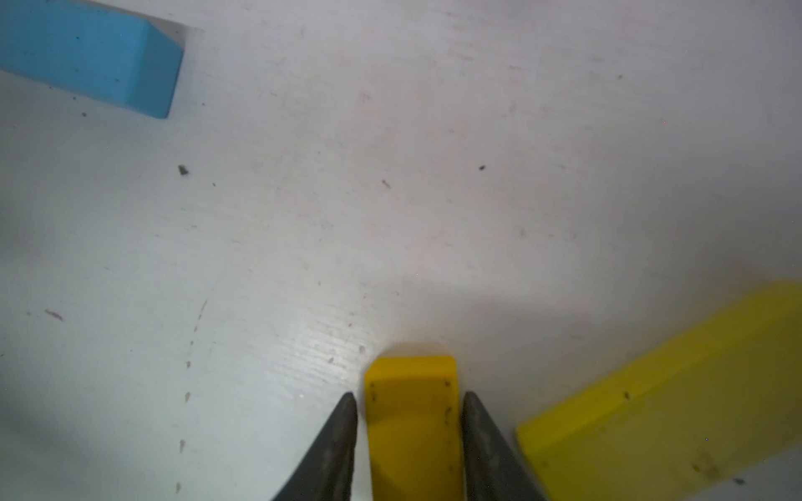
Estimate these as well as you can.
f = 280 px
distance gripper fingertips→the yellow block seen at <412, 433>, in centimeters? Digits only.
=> 1.4
